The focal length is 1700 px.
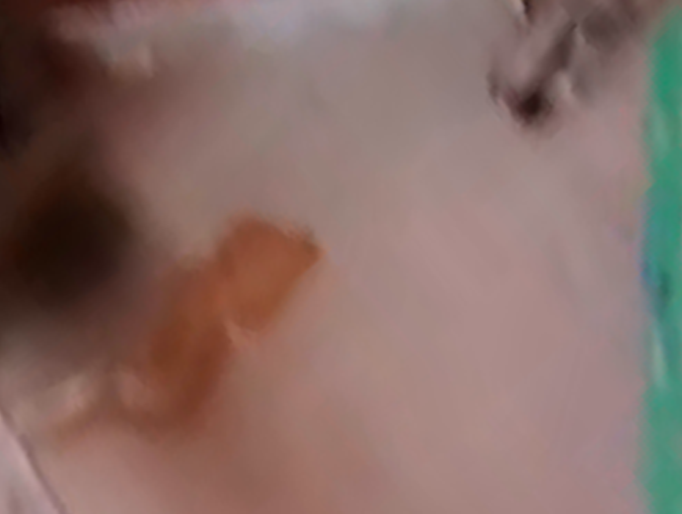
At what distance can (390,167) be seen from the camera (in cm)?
97.8

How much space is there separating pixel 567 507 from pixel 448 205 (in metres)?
0.19

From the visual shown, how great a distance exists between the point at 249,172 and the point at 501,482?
0.22 m

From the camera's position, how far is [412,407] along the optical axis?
917 millimetres

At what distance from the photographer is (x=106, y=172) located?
948 millimetres

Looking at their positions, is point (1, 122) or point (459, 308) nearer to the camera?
point (1, 122)

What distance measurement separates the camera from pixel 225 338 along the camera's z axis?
93.3 cm

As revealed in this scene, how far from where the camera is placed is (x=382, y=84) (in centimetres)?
97.9

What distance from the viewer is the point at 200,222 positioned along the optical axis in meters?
0.97

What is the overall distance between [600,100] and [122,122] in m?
0.29

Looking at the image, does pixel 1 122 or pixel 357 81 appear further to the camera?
pixel 357 81

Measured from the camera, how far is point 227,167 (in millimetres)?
961

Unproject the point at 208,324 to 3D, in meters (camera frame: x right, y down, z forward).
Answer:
(-0.073, 0.037, 0.936)

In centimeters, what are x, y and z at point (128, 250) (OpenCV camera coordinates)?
(-12.0, -0.4, 96.1)

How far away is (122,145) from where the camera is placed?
94.5 cm

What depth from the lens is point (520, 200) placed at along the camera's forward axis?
992mm

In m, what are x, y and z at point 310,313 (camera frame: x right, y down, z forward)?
(-0.017, 0.031, 0.944)

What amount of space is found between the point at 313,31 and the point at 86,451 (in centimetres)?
26.9

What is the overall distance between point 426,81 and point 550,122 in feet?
0.28

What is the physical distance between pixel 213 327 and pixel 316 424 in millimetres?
79

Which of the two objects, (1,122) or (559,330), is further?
(559,330)
